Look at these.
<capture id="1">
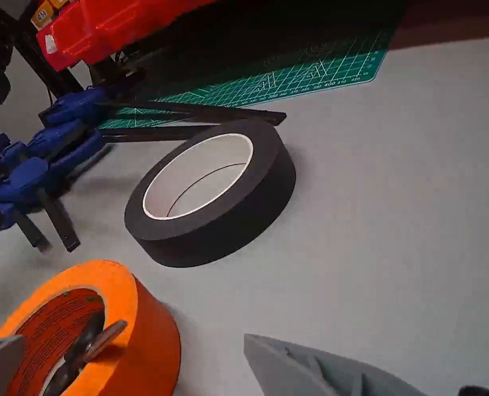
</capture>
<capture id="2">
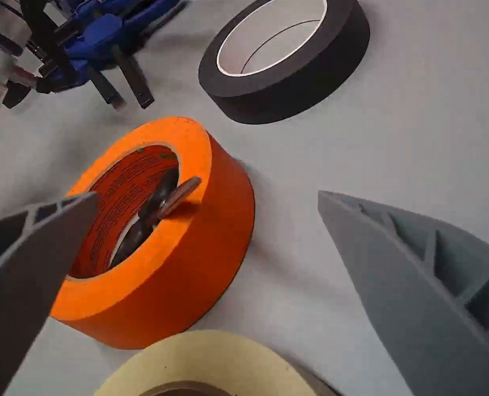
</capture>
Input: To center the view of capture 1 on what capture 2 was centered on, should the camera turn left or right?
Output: Left
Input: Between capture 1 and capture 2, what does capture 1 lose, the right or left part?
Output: Left
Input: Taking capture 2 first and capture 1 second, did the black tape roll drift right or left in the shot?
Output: Left
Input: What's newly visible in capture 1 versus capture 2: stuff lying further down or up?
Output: Up
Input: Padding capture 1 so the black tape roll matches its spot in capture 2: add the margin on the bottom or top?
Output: Bottom
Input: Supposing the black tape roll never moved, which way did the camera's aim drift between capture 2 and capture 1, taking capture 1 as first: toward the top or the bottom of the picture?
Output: The bottom
